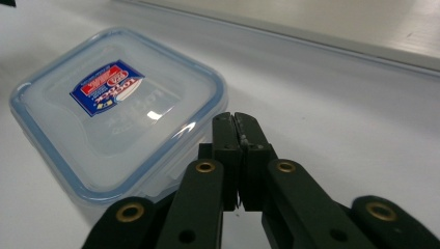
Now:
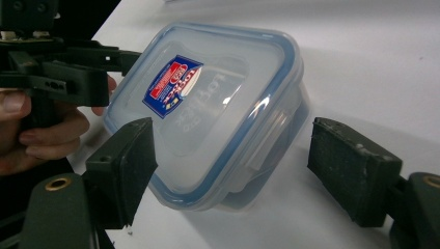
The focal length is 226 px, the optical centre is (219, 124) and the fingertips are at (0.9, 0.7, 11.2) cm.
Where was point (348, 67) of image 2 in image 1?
[258, 111]
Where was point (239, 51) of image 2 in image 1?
[178, 75]
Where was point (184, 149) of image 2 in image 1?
[109, 151]
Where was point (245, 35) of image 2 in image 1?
[186, 64]
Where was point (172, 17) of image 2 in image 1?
[116, 16]
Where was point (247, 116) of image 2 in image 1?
[174, 134]
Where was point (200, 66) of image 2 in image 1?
[141, 78]
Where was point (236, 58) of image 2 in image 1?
[175, 80]
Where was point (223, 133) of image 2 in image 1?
[150, 143]
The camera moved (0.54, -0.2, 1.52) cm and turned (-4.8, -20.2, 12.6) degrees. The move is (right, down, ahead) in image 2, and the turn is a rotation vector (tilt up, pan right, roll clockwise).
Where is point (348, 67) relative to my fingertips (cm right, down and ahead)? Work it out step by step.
Match in image 1: (258, 111)
Lens distortion: small
With the camera's turn undone = (258, 111) rotated by (4.8, 20.2, -12.6) degrees = (343, 70)
Disparity in x = 343 - 348 = -5 px, too small to triangulate
Depth by eye ≈ 12.8 cm
Right of the camera = (x - centre x) * depth / focal length = (348 - 219) * 12.8 / 226 = 7.3 cm
Down from the camera = (y - centre y) * depth / focal length = (67 - 124) * 12.8 / 226 = -3.2 cm
Offset = (right, down, depth) - fingertips = (7.3, -3.2, 12.8) - (0.9, 0.7, 11.2) = (6.4, -3.9, 1.6) cm
Would closing now pinch that exact spot? no
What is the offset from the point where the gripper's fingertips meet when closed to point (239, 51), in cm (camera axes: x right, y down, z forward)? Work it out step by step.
Match in image 1: (178, 75)
Lens distortion: small
With the camera's turn undone = (178, 75) rotated by (4.8, 20.2, -12.6) degrees = (246, 57)
Disparity in x = 246 - 239 = 7 px, too small to triangulate
Depth by eye ≈ 11.1 cm
Right of the camera = (x - centre x) * depth / focal length = (239 - 219) * 11.1 / 226 = 1.0 cm
Down from the camera = (y - centre y) * depth / focal length = (51 - 124) * 11.1 / 226 = -3.6 cm
Offset = (right, down, depth) - fingertips = (1.0, -3.6, 11.1) - (0.9, 0.7, 11.2) = (0.1, -4.3, -0.1) cm
Would closing now pinch that exact spot? no
